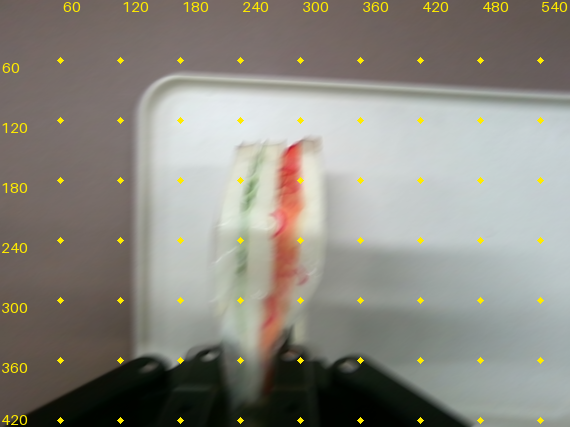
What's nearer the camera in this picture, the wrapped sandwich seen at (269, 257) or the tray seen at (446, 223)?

The wrapped sandwich.

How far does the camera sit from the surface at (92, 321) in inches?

11.6 inches.

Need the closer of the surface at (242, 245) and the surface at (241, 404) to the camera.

The surface at (241, 404).

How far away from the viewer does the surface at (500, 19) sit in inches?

10.2 inches.

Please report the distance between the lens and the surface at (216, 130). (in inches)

10.8 inches.

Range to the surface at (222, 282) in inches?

5.7 inches.

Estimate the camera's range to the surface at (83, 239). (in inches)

11.3 inches.

